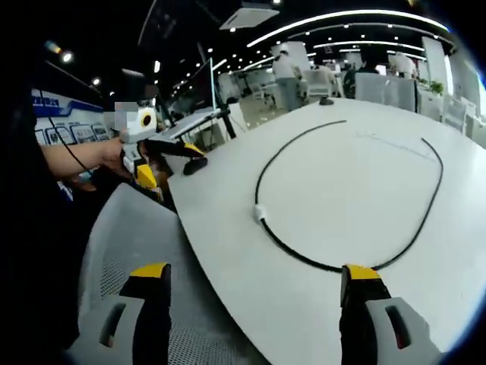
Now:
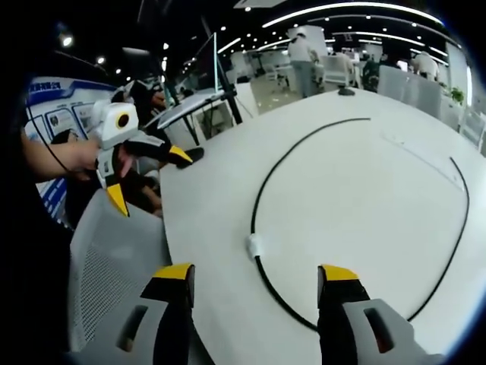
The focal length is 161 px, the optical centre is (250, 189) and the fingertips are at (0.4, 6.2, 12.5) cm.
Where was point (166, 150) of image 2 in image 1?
[181, 146]
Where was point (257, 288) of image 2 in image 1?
[264, 242]
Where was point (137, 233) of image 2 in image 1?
[155, 222]
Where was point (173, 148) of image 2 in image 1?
[187, 145]
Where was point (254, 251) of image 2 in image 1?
[259, 215]
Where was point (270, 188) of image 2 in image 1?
[266, 179]
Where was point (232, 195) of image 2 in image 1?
[235, 188]
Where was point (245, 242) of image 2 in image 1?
[251, 212]
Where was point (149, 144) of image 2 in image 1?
[166, 142]
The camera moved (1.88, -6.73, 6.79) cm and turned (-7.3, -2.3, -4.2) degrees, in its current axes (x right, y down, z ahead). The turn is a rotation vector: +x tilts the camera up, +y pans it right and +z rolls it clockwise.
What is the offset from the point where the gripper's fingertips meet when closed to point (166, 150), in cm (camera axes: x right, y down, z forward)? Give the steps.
Match in image 1: (181, 146)
Lens distortion: too large to triangulate
Depth by eye: about 25.2 cm
Right of the camera: about -14.9 cm
Down from the camera: about -6.9 cm
Offset = (right, down, depth) - fingertips = (-14.9, -6.9, 25.2) - (0.4, 6.2, 12.5) = (-15.3, -13.1, 12.7) cm
Between the fingers? no
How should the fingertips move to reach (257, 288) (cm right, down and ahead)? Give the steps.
Match in image 1: (264, 242)
Lens distortion: too large to triangulate
Depth by eye: about 17.6 cm
Right of the camera: about 0.8 cm
Down from the camera: about 12.6 cm
Offset = (right, down, depth) - fingertips = (0.8, 12.6, 17.6) - (0.4, 6.2, 12.5) = (0.4, 6.4, 5.1) cm
Between the fingers? no
